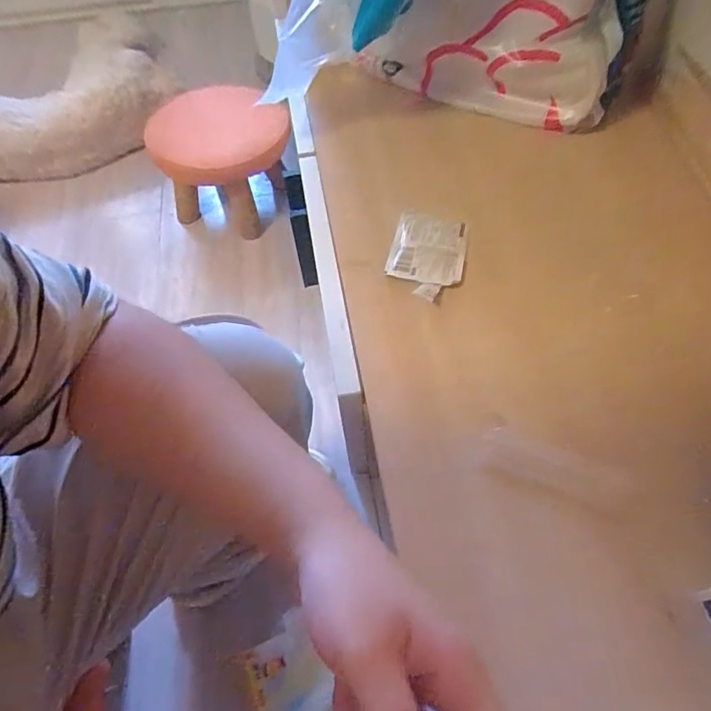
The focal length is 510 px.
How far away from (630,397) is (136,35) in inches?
82.09

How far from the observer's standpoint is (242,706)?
64.9 cm

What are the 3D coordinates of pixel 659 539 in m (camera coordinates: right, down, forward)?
(0.189, 0.115, 0.313)

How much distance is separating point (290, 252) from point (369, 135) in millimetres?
534

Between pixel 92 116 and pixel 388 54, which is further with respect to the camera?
pixel 92 116

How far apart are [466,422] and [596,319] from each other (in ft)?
0.46

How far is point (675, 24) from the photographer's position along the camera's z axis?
0.49 meters

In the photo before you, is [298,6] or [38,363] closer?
[38,363]

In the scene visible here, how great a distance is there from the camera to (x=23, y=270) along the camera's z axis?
0.28 meters

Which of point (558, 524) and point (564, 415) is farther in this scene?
point (564, 415)

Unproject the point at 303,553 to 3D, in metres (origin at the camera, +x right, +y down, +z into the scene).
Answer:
(-0.024, 0.093, 0.240)

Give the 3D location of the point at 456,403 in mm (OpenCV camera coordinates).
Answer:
(75, 35, 374)

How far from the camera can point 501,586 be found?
1.030 ft

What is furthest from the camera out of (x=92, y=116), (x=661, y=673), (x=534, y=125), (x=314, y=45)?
(x=92, y=116)

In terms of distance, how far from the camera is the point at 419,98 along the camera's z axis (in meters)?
0.59

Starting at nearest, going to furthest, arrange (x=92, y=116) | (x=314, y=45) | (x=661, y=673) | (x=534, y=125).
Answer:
(x=661, y=673), (x=314, y=45), (x=534, y=125), (x=92, y=116)

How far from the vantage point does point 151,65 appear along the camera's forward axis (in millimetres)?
1349

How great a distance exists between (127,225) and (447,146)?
0.86 metres

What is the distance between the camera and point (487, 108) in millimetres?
559

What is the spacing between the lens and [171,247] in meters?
1.13

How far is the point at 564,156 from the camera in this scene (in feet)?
1.73

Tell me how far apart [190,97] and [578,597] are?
124.5cm

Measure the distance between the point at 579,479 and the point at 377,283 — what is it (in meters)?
0.22
